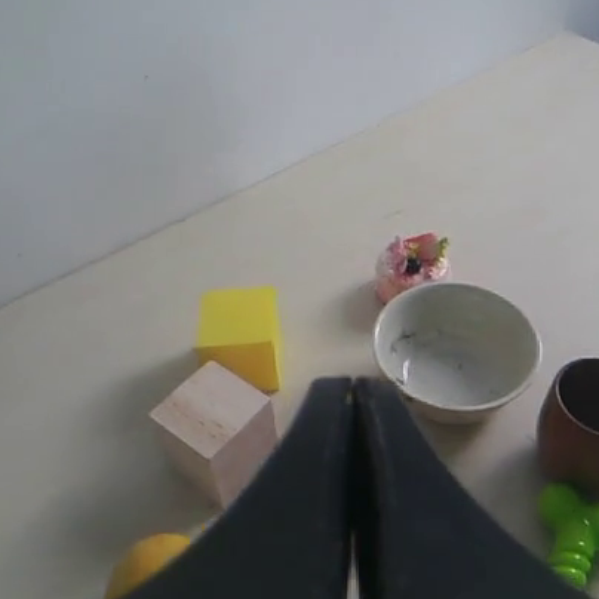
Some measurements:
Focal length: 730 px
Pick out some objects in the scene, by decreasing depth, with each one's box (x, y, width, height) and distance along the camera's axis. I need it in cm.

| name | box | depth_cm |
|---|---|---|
| pink floral object | [375, 233, 76, 71] | 64.6 |
| white bowl | [374, 282, 167, 142] | 60.8 |
| yellow block | [196, 286, 86, 107] | 56.6 |
| light wooden block | [150, 362, 127, 145] | 49.7 |

